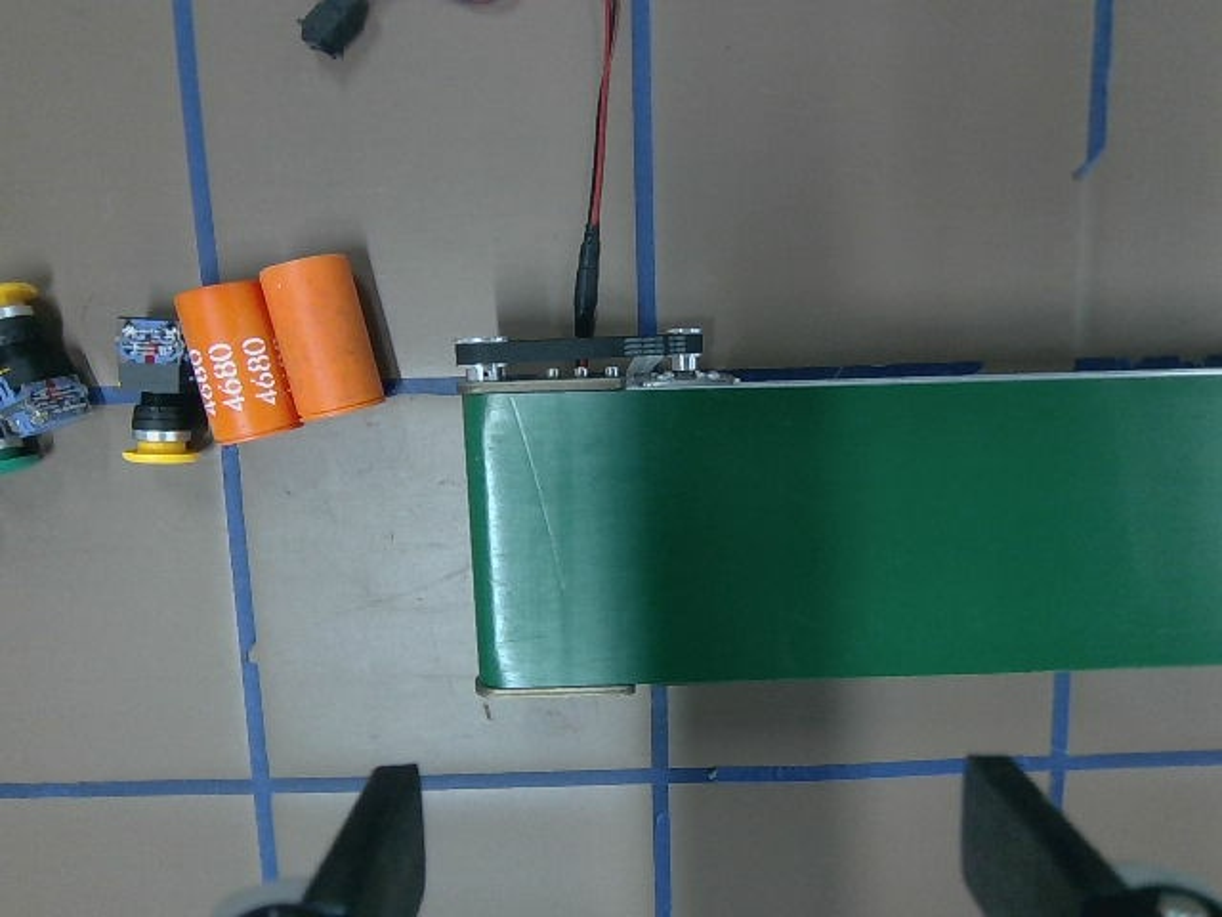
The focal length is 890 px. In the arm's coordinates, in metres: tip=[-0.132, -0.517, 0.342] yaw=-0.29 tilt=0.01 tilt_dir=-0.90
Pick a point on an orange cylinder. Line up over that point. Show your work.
Orange cylinder: pixel (226, 325)
Going straight down, the gripper lands at: (639, 512)
Gap right in the image ≈ -0.207 m
Gap up in the image ≈ 0.096 m
Image right, in the arm's axes = (cos(yaw), sin(yaw)) = (cos(-0.29), sin(-0.29)) = (0.958, -0.286)
Image up, in the arm's axes = (-sin(yaw), cos(yaw)) = (0.286, 0.958)
Move = gap right * image right + gap up * image up = -0.207 * (0.958, -0.286) + 0.096 * (0.286, 0.958) = (-0.171, 0.151) m
Target = tip + move = (-0.132, -0.517) + (-0.171, 0.151) = (-0.303, -0.366) m
Distance to move = sqrt((-0.171)^2 + 0.151^2) = 0.228 m
Lined up before moving (within 0.02 m)? 0.228 >= 0.02, so no
